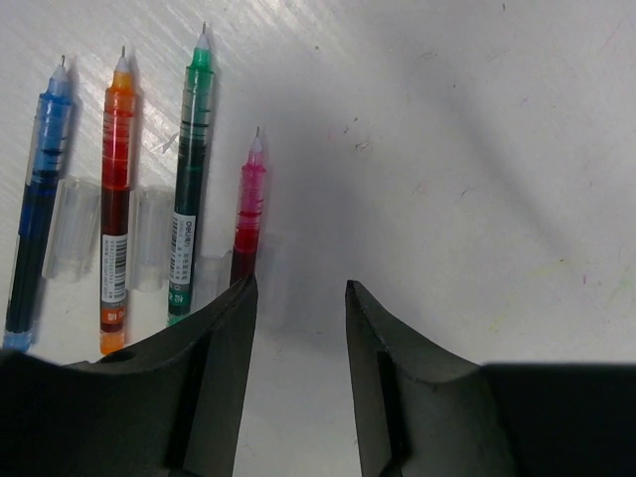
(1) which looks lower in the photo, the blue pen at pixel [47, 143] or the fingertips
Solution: the fingertips
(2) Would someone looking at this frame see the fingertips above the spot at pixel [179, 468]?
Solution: yes
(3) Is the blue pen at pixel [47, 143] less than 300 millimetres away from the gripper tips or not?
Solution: yes
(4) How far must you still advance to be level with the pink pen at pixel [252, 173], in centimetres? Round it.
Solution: 3 centimetres
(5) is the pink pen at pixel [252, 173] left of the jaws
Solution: yes
